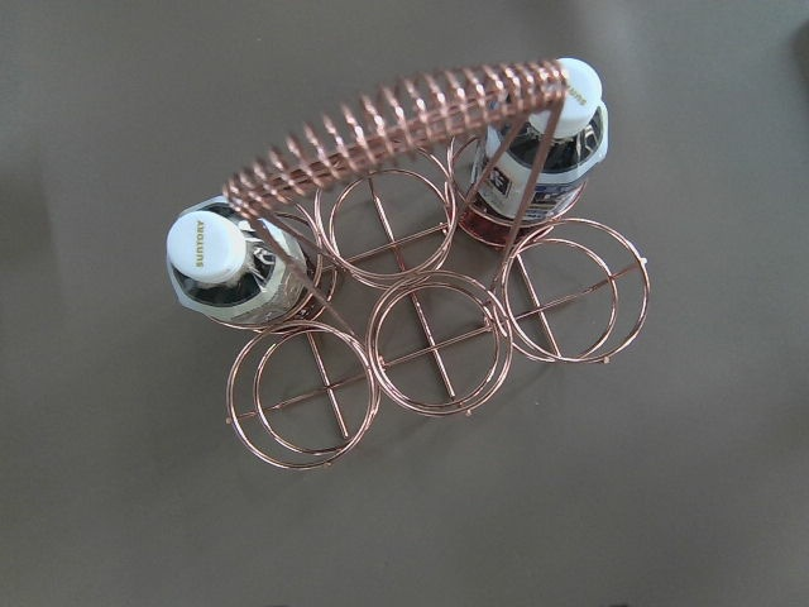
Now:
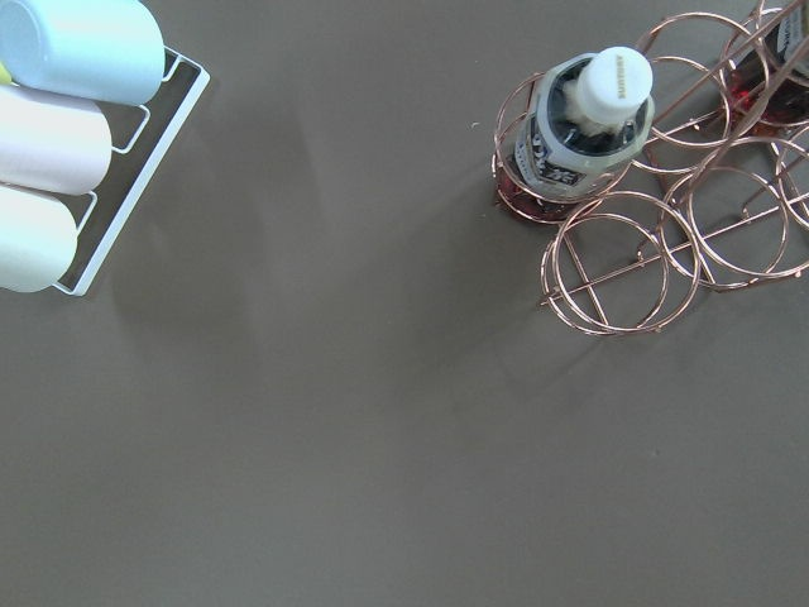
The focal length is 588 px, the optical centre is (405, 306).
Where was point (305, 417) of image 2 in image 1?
[48, 515]
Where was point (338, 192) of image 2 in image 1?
[96, 277]
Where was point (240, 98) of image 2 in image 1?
[1, 172]
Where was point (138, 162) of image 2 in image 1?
out of view
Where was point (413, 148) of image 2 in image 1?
hidden
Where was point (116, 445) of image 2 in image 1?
out of view
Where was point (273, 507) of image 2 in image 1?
out of view
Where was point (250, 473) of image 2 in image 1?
out of view
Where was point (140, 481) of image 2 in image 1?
out of view
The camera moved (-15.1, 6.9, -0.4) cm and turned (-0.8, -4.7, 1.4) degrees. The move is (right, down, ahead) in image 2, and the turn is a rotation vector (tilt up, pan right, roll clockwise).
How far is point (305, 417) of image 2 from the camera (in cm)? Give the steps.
Same point in image 1: (48, 515)
Lens distortion: small
With the camera's turn undone = (48, 515) rotated by (0.8, 4.7, -1.4) degrees = (117, 505)
Shift in x = 117 - 305 = -188 px
Pixels from centre = 117 - 405 = -288 px
Depth = (focal length × move right - pixels from centre × move ahead) / shift = (588 × (-15.1) - (-288) × (-0.4)) / (-188) = (-8878.8 - 115.2) / (-188) = -8994 / (-188) = 47.8 cm
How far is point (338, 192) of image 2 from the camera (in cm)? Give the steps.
Same point in image 1: (96, 277)
Lens distortion: small
With the camera's turn undone = (96, 277) rotated by (0.8, 4.7, -1.4) degrees = (154, 277)
Shift in x = 154 - 338 = -184 px
Pixels from centre = 154 - 405 = -251 px
Depth = (focal length × move right - pixels from centre × move ahead) / shift = (588 × (-15.1) - (-251) × (-0.4)) / (-184) = (-8878.8 - 100.4) / (-184) = -8979.2 / (-184) = 48.8 cm
